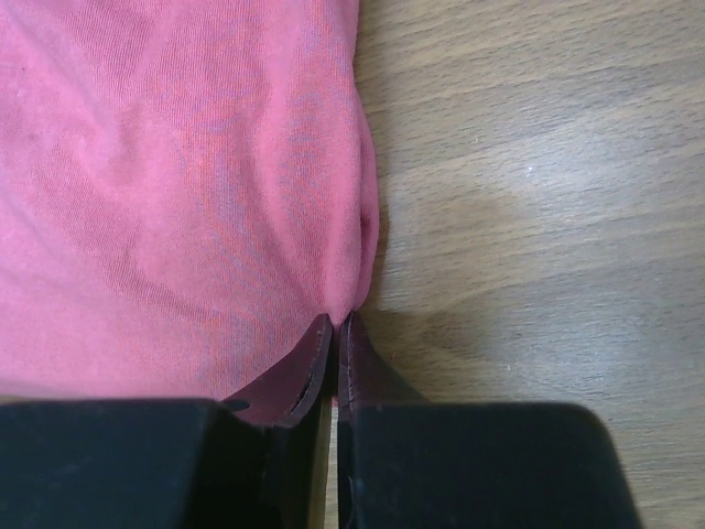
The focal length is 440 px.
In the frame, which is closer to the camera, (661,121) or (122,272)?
(661,121)

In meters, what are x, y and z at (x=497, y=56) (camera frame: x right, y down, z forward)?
(0.044, -0.064, 0.132)

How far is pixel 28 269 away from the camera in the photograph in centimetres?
16.5

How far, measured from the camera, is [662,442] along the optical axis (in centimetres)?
13.2

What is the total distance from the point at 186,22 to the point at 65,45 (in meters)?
0.05

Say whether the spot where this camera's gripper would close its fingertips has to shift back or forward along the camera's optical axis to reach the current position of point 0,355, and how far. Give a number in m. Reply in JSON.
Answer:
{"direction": "forward", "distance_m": 0.022}

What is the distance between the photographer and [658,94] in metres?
0.12

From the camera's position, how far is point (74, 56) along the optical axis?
15.2 centimetres

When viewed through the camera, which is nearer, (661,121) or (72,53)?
(661,121)

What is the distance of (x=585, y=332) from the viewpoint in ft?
0.44

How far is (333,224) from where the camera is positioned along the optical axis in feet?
0.46

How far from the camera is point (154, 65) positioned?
0.480ft

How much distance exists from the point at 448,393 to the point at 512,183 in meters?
0.07

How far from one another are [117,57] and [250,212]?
72mm

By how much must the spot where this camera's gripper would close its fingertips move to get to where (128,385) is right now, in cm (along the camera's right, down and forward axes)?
(-7.9, 2.5, 1.2)

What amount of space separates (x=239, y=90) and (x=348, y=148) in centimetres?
4.3

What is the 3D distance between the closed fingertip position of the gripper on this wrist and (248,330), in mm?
31

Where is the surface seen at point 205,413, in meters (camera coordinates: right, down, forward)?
(-0.011, 0.011, 0.033)

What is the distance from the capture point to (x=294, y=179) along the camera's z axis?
140mm

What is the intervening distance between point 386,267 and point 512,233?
0.04m

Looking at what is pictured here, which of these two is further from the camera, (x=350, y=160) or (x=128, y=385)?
(x=128, y=385)

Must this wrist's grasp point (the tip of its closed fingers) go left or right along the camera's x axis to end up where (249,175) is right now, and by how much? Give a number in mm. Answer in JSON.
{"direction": "left", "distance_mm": 29}

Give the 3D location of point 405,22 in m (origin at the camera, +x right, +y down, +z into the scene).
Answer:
(0.016, -0.078, 0.138)

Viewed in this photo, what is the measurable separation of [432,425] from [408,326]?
0.382 feet

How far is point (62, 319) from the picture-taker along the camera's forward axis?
16.4 centimetres
